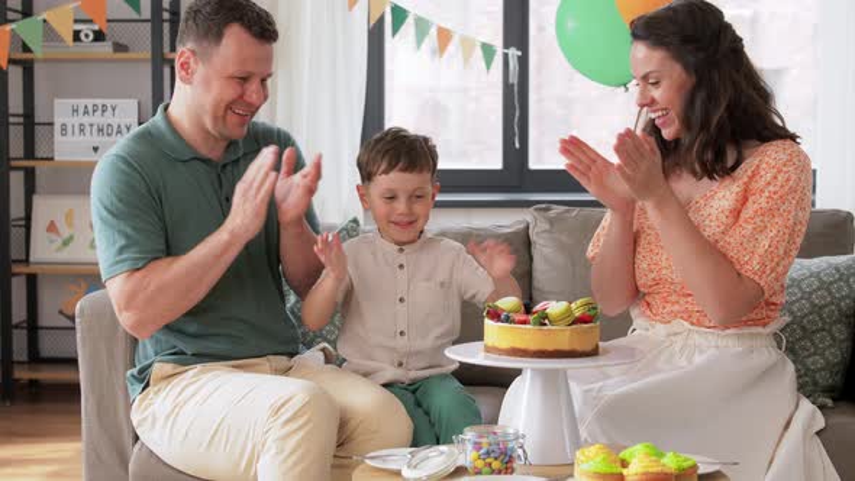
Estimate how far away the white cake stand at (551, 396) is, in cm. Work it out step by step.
Endpoints: (444, 353), (636, 356)
True span ~ 32.5 cm
Span in pixels = sqrt((636 - 444)**2 + (356 - 353)**2) = 192 px
Focal length ~ 1180 px
Depth = focal length * true span / span in pixels = 1180 * 32.5 / 192 = 199.7 cm
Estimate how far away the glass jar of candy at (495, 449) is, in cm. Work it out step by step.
Endpoints: (458, 452), (526, 452)
True span ~ 10.4 cm
Span in pixels = 526 - 458 = 68 px
Depth = focal length * true span / span in pixels = 1180 * 10.4 / 68 = 180.5 cm
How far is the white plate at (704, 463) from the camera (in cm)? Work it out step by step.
Endpoints: (681, 453), (721, 468)
True span ~ 6.8 cm
Span in pixels = sqrt((721 - 681)**2 + (468 - 453)**2) = 43 px
Depth = focal length * true span / span in pixels = 1180 * 6.8 / 43 = 186.6 cm
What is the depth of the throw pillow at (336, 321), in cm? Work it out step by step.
Endpoints: (353, 217), (334, 363)
True span ~ 38.3 cm
Span in pixels = sqrt((353 - 334)**2 + (363 - 217)**2) = 147 px
Depth = focal length * true span / span in pixels = 1180 * 38.3 / 147 = 307.4 cm
